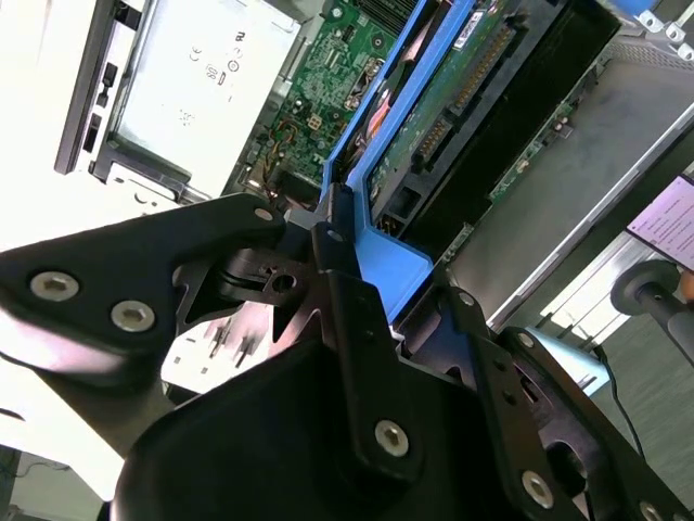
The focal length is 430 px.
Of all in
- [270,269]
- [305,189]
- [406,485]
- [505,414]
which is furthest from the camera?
[305,189]

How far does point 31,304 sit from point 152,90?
0.243m

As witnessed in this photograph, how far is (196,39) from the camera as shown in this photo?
25.1 cm

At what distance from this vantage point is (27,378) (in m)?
0.064

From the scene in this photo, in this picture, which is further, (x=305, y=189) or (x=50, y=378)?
(x=305, y=189)

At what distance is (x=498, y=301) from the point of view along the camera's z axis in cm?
35.3

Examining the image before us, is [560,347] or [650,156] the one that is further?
[560,347]

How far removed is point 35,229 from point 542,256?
1.761 ft

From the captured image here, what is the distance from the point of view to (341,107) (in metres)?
0.407

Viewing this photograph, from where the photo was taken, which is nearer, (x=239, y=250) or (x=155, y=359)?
(x=155, y=359)

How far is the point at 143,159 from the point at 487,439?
27.9cm

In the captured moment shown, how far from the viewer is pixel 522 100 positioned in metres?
0.117

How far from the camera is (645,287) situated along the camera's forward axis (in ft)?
1.718

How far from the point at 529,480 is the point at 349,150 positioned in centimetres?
17.3

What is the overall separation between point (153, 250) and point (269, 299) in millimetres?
35

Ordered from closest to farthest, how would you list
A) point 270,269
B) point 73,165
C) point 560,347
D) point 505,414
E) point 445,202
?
point 505,414
point 270,269
point 445,202
point 73,165
point 560,347

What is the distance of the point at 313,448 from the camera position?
6.6 cm

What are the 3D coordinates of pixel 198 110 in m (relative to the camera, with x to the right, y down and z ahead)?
(-0.094, -0.094, 0.272)

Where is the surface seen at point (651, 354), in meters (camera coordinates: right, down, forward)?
(1.252, 0.396, 1.742)

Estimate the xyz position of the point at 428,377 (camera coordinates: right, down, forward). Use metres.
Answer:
(0.018, 0.025, 0.091)

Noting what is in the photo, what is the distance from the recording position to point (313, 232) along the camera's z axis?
0.383ft

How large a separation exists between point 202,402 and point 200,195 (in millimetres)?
259

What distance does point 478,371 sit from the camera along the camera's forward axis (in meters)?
0.093
